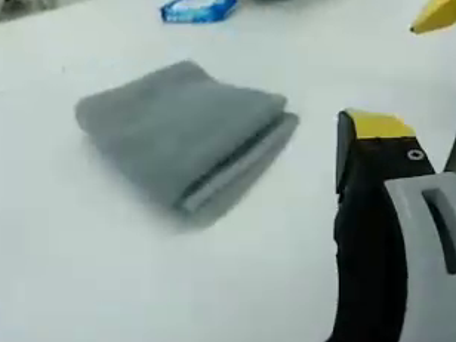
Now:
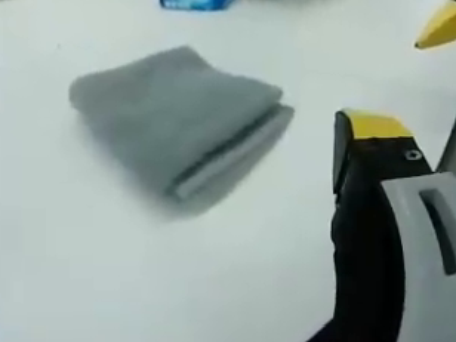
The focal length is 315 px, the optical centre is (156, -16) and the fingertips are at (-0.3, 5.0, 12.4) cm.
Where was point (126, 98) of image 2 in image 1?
[131, 116]
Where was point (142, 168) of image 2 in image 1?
[149, 183]
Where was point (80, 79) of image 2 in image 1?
[85, 98]
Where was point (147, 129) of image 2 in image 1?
[152, 145]
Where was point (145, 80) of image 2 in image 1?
[149, 97]
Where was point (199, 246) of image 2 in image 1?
[207, 257]
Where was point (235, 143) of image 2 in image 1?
[240, 155]
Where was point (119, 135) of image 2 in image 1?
[125, 152]
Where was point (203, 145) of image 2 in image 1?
[208, 159]
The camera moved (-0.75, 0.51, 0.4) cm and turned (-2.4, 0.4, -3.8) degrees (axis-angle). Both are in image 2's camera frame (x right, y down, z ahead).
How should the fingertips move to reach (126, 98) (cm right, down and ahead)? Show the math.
Same point in image 1: (131, 116)
Lens distortion: small
Without the rotation = (131, 116) rotated by (2.4, -0.4, 3.8) degrees = (121, 99)
Parallax in x = 121 - 126 = -5 px, too small to triangulate
Depth by eye ~ 32.4 cm
Right of the camera ~ -3.2 cm
Down from the camera ~ 12.3 cm
From the fingertips = (right, down, depth) - fingertips = (-3.2, 12.3, 32.4) - (-0.3, 5.0, 12.4) = (-2.9, 7.3, 20.0) cm
Is that point where the fingertips would close? no
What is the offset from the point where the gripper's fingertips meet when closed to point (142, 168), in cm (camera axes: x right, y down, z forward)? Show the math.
Same point in image 1: (149, 183)
Lens distortion: too large to triangulate
Depth by eye ~ 23.3 cm
Right of the camera ~ -1.1 cm
Down from the camera ~ 15.5 cm
From the fingertips = (right, down, depth) - fingertips = (-1.1, 15.5, 23.3) - (-0.3, 5.0, 12.4) = (-0.8, 10.5, 10.9) cm
Is that point where the fingertips would close? no
